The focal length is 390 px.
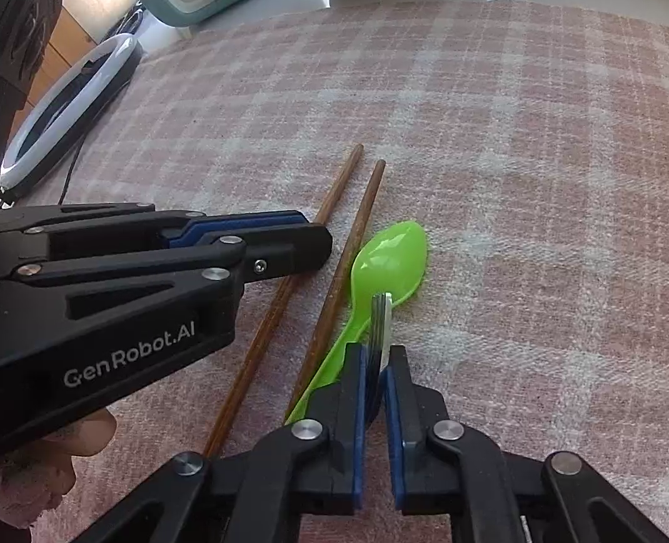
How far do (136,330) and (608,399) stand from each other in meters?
0.13

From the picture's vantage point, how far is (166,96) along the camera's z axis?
278 mm

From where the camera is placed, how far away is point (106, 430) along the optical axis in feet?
0.32

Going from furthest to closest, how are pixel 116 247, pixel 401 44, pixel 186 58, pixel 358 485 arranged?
pixel 186 58 → pixel 401 44 → pixel 116 247 → pixel 358 485

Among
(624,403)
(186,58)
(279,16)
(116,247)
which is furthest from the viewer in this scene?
(186,58)

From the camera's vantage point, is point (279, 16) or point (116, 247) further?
point (279, 16)

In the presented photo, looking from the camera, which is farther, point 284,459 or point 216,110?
point 216,110

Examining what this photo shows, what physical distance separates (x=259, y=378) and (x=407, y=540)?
8.2cm

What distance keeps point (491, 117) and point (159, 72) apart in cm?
31.4

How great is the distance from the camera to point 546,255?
4.90 inches

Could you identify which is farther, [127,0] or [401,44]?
[127,0]

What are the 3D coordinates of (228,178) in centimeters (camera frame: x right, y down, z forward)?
(-5.8, -5.0, 20.0)

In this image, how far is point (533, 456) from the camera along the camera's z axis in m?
0.10

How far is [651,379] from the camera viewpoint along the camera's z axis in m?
0.09

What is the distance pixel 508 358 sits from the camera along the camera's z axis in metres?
0.12

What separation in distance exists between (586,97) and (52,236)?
23.0 centimetres

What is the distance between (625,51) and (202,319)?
0.802ft

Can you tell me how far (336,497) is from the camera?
65mm

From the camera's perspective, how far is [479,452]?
6.7 centimetres

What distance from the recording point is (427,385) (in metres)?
0.12

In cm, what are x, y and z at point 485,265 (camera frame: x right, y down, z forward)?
(5.5, -0.2, 13.2)

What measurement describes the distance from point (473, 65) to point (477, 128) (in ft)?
0.16

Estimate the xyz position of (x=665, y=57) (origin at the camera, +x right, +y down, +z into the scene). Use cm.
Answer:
(18.9, -12.3, 13.3)
